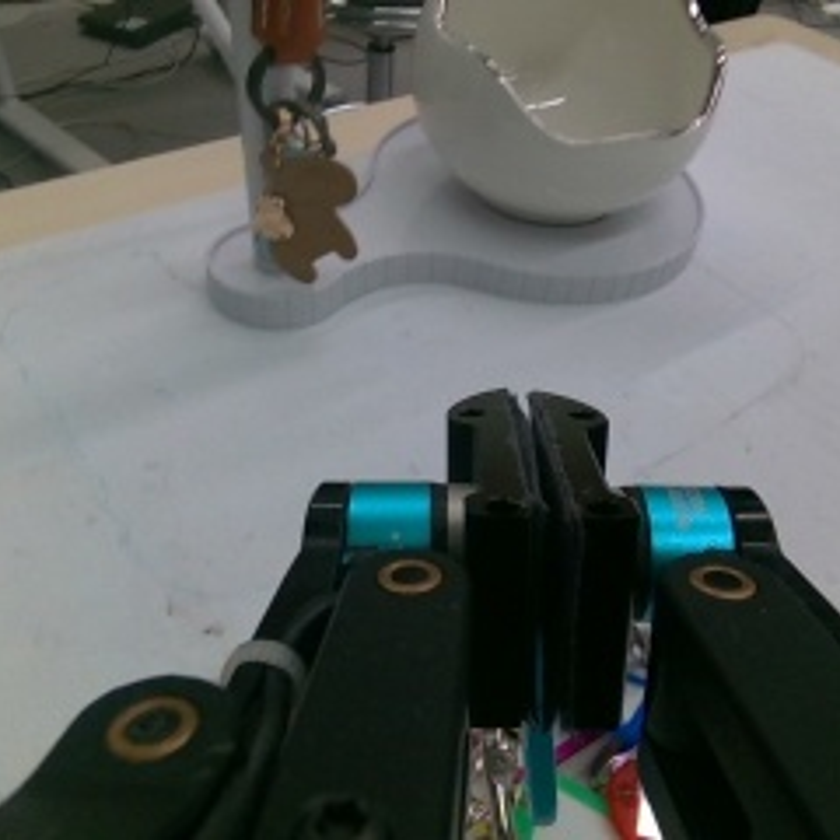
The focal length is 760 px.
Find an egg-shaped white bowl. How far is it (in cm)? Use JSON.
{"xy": [565, 85], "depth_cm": 38.8}
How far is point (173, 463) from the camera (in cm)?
25.5
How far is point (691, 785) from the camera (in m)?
0.070
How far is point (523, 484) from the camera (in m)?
0.088
